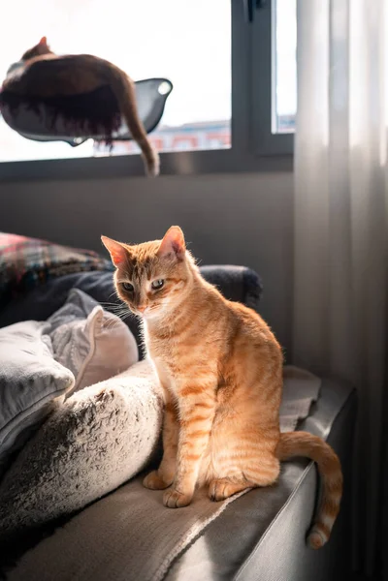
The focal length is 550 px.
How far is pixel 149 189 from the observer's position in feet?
6.53

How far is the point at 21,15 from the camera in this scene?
2.20 metres

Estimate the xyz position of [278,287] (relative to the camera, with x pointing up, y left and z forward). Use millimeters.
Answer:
(11, -286, 1856)

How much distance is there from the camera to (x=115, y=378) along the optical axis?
1136 millimetres

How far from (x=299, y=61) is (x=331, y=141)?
252mm

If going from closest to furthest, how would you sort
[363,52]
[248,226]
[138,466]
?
1. [138,466]
2. [363,52]
3. [248,226]

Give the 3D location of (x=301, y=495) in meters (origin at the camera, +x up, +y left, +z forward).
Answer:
(-0.39, -0.20, 1.05)

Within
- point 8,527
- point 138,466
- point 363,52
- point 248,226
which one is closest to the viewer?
point 8,527

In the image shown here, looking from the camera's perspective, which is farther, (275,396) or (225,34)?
(225,34)

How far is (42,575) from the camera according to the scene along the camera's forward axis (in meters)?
0.78

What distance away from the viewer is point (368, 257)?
1569mm

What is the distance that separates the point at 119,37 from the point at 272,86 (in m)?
0.65

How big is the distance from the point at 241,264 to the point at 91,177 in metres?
0.67

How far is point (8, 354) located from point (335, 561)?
971 mm

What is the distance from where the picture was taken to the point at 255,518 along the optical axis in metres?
0.93

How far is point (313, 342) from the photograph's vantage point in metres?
1.70

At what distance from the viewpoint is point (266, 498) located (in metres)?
1.00

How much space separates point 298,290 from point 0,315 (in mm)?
903

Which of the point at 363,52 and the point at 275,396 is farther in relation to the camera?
the point at 363,52

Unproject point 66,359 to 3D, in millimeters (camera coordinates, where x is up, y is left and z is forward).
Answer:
(-160, 294, 1269)

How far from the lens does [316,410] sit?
4.48 feet

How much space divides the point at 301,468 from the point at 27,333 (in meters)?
0.67
